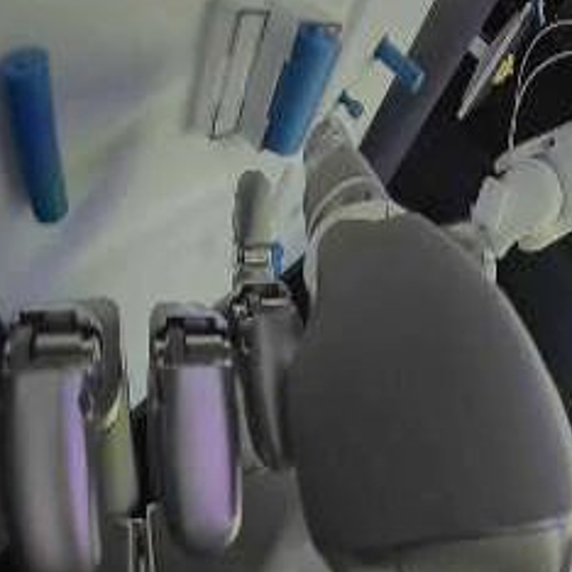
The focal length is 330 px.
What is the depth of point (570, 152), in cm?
34.6
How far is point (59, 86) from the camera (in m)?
0.084
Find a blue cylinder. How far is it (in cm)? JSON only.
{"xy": [309, 69], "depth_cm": 15.3}
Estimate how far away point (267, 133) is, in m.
0.181
